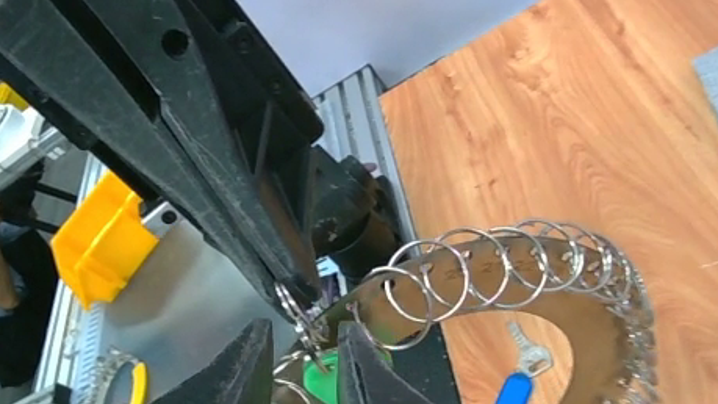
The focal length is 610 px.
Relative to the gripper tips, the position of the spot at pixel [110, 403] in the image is lower.
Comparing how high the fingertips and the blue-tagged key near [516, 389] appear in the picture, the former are higher.
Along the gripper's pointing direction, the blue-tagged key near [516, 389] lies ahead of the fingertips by 14.1 centimeters.
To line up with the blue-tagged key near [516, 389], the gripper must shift right.
